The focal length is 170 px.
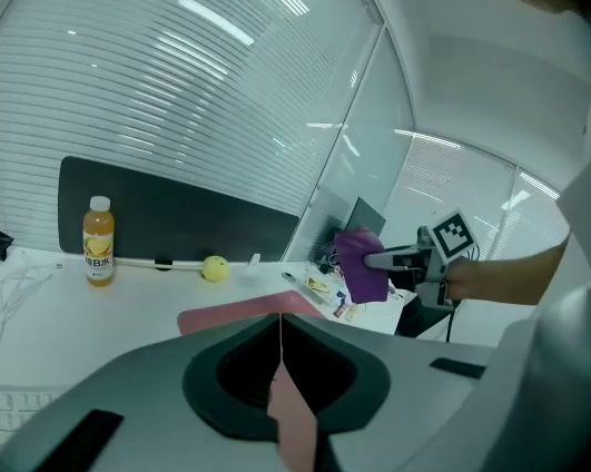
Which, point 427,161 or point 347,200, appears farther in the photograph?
point 427,161

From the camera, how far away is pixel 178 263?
0.44 m

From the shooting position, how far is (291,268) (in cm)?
82.7

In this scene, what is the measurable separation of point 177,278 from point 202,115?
452 mm

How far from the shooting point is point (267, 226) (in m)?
0.64

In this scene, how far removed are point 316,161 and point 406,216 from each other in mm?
1420

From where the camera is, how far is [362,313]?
2.289 feet

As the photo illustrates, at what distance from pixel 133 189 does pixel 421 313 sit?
1717 millimetres

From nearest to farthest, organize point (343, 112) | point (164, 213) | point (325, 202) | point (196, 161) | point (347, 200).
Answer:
point (164, 213)
point (196, 161)
point (343, 112)
point (325, 202)
point (347, 200)

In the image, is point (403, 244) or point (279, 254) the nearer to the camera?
point (279, 254)

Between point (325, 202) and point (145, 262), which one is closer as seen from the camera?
point (145, 262)

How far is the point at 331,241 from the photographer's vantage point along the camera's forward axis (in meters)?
1.03

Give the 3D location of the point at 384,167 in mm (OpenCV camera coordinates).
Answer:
(770, -581, 1306)

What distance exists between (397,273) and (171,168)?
1.878ft

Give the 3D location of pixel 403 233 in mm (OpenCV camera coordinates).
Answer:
(1143, -26, 1635)

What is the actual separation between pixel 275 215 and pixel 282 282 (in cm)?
26.9

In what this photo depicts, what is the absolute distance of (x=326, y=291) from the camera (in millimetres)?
652

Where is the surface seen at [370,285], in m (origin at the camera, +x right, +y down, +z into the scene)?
(0.145, 0.096, 0.309)

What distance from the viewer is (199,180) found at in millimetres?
423

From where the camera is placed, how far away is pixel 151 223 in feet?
1.13

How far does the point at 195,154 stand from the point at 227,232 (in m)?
0.26

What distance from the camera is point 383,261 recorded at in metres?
0.28

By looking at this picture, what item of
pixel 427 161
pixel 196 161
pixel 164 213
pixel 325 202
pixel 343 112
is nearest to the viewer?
pixel 164 213
